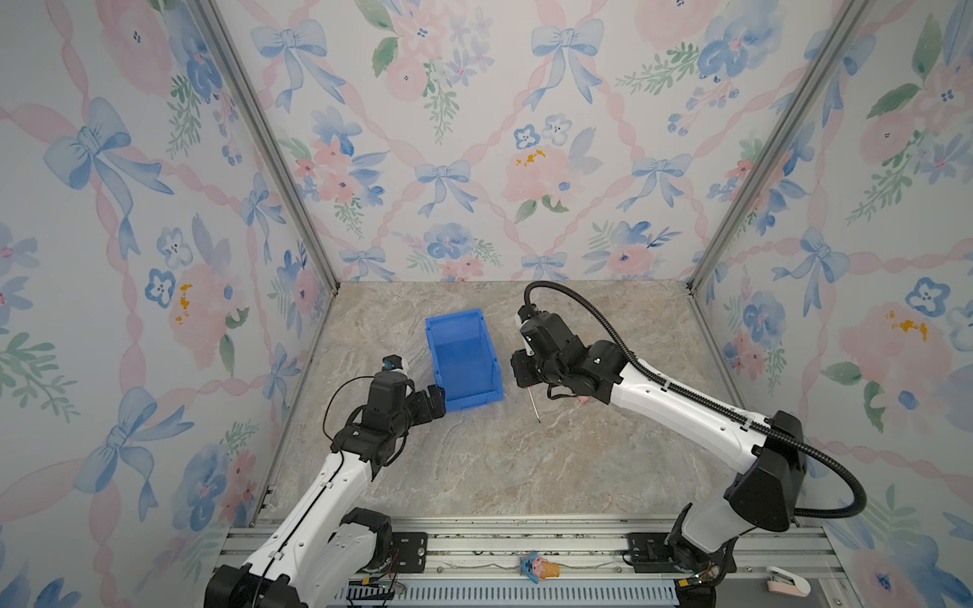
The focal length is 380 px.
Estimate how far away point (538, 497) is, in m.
0.828
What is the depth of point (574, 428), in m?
0.927
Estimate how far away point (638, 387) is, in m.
0.506
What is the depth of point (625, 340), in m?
1.088
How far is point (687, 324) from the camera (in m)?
1.133
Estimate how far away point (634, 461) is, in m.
0.876
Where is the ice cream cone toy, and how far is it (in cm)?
(537, 569), 71.0 cm
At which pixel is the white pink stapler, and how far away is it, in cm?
(780, 580), 71.1 cm
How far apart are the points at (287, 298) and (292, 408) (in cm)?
29.4
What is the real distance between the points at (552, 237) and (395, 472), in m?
0.764
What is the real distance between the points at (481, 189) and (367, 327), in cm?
51.5
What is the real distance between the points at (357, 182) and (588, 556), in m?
1.027
